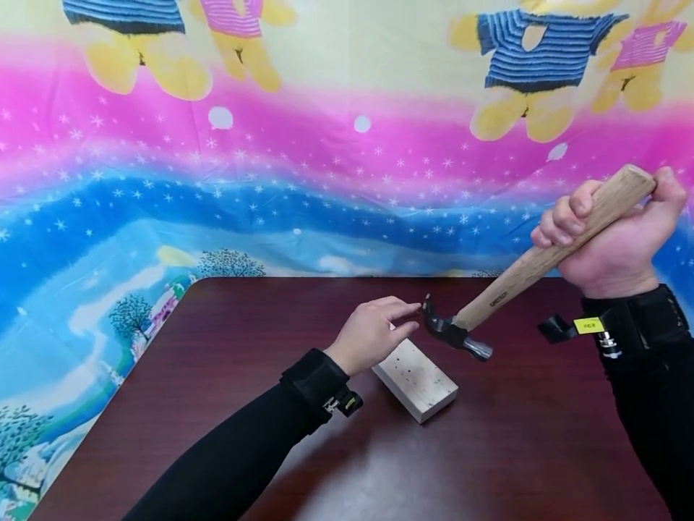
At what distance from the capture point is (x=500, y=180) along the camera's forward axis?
0.621m

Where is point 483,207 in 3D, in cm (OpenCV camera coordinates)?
(27.5, -11.8, 65.8)

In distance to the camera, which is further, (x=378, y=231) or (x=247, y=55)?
(x=378, y=231)

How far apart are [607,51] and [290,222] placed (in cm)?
62.1

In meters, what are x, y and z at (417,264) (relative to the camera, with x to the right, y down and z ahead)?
(0.161, 0.011, 0.763)

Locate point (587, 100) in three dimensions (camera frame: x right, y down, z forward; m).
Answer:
(0.387, -0.288, 0.505)

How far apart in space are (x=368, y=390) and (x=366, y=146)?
1.503 feet

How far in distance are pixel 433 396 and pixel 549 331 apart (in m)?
0.259

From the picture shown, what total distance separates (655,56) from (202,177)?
77.5cm

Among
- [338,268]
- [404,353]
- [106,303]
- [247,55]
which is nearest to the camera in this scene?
[247,55]

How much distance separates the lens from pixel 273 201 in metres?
0.717

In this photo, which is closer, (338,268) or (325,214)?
(325,214)

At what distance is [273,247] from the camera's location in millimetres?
773

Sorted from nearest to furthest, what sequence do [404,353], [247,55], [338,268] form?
[247,55]
[404,353]
[338,268]

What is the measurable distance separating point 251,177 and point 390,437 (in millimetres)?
560

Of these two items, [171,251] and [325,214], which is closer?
[325,214]

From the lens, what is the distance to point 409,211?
64.3cm

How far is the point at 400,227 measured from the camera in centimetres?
67.0

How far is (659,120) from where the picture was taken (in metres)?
0.529

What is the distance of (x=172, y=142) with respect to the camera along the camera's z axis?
61.4cm

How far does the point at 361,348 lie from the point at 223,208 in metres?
0.453

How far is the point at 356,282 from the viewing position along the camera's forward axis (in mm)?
849

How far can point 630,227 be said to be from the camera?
263 millimetres
